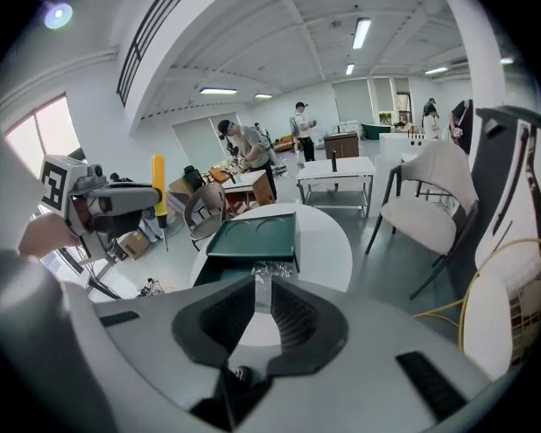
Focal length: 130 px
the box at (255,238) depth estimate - 344 mm
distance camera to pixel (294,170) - 3539 mm
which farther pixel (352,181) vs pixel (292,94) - pixel (292,94)
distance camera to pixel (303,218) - 464 mm
